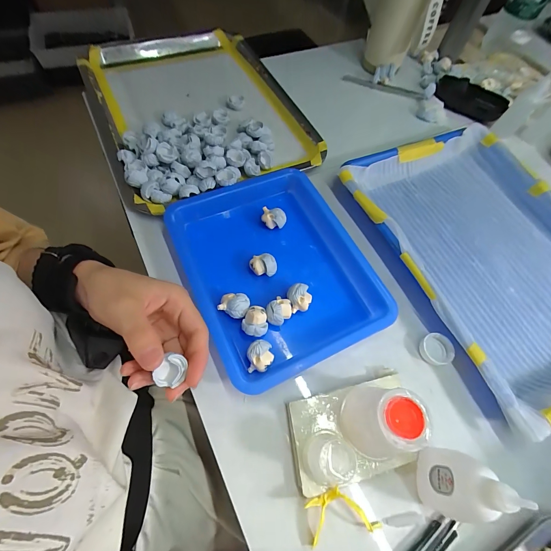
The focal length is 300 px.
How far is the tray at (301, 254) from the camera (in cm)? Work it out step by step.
Opposite edges: (232, 185), (321, 360)
Actual size ≈ 20.9 cm
Apparent size = √((321 − 232)² + (360 − 185)²) = 196 px
Depth = focal length × actual size ÷ apparent size = 300 × 20.9 ÷ 196 = 32.0 cm
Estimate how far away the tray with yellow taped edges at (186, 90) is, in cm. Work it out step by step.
Opposite edges: (121, 198), (321, 136)
Actual size ≈ 30.5 cm
Apparent size = √((321 − 121)² + (198 − 136)²) = 209 px
Depth = focal length × actual size ÷ apparent size = 300 × 30.5 ÷ 209 = 43.8 cm
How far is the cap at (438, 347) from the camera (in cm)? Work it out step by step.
Opposite edges: (418, 350), (454, 350)
Actual size ≈ 3.6 cm
Apparent size = 454 − 418 = 36 px
Depth = focal length × actual size ÷ apparent size = 300 × 3.6 ÷ 36 = 30.0 cm
